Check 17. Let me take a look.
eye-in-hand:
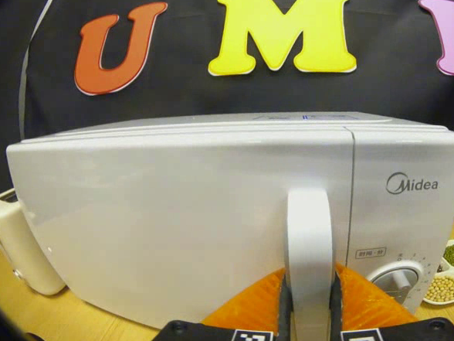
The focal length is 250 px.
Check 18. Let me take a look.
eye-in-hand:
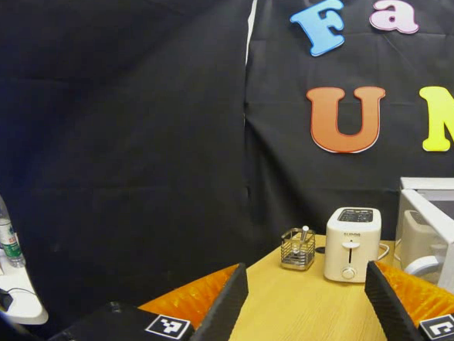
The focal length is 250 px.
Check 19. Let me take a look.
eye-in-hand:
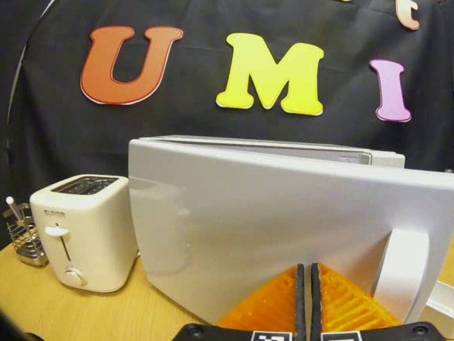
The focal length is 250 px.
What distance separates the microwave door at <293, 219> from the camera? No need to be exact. Roughly 14 cm.
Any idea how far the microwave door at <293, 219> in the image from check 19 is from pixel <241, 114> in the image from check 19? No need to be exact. 60 cm
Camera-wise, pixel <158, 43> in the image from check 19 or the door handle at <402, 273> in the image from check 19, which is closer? Looks like the door handle at <402, 273> in the image from check 19.
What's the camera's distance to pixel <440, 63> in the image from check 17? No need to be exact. Around 36 cm.
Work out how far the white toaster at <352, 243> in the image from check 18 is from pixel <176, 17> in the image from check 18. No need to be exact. ~99 cm
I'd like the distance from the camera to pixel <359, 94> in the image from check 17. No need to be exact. Depth: 45 cm.
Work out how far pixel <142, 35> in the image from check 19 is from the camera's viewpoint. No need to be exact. I'd say 63 cm.
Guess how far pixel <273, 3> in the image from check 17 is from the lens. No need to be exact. Looks like 45 cm.
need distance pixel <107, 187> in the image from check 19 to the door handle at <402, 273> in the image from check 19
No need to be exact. About 37 cm.
